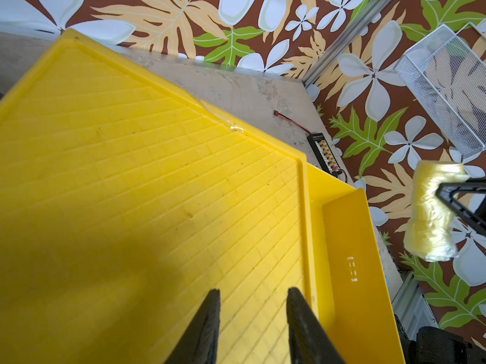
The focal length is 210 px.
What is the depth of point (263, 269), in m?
0.144
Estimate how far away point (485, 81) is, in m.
0.498
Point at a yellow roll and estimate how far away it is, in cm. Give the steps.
Location: (428, 238)
Edge pixels: (428, 260), (442, 162)
Size in pixels = √((442 − 428)² + (260 − 162)²) = 99 px
Real size ≈ 10.7 cm
Distance from the camera = focal length × real size ÷ size in pixels = 210 × 10.7 ÷ 99 = 22.7 cm
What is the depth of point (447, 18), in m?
0.533
